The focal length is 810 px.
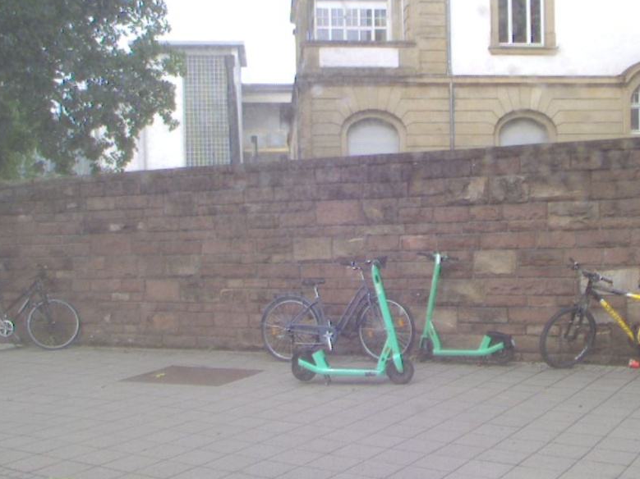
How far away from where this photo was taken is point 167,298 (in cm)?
1056

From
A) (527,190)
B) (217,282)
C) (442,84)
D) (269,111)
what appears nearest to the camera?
(527,190)

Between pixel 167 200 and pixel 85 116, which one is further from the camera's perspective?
pixel 85 116

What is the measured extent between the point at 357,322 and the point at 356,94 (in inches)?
623

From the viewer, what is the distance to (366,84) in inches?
942

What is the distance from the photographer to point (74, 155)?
68.6ft

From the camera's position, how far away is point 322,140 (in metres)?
23.9

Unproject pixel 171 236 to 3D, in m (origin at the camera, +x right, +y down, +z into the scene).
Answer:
(-1.90, -0.03, 10.49)

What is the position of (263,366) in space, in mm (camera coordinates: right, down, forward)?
(-624, 1349, 8920)

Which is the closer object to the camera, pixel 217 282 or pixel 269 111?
pixel 217 282

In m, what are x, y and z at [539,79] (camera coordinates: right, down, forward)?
(6.63, -4.62, 24.13)

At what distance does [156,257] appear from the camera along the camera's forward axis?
10.6 metres

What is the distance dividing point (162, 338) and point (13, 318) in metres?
2.63

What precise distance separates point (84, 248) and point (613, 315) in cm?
698

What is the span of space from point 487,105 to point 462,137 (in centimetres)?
121

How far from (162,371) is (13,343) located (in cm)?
385

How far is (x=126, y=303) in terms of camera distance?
1083cm

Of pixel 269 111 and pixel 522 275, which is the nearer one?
pixel 522 275

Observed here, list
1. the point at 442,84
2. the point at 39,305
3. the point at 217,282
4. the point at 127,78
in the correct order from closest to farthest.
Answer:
the point at 217,282
the point at 39,305
the point at 127,78
the point at 442,84

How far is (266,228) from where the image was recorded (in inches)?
390

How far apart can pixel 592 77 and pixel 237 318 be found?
17848 mm

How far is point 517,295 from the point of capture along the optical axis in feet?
28.0

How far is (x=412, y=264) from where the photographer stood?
9.07 meters
